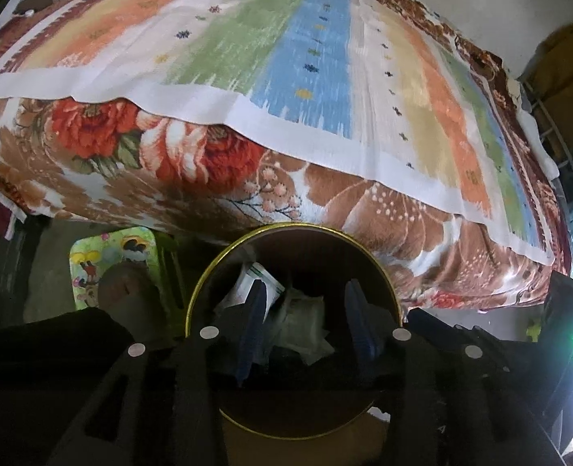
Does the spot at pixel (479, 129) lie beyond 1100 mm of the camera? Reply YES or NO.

NO.

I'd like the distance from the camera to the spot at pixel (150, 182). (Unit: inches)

8.9 in.

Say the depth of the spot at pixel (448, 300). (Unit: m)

0.436 m.

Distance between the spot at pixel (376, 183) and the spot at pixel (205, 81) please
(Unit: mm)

209 mm.

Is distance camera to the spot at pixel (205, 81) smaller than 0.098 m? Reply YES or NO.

NO.

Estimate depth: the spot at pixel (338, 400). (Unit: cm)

26.1 cm.

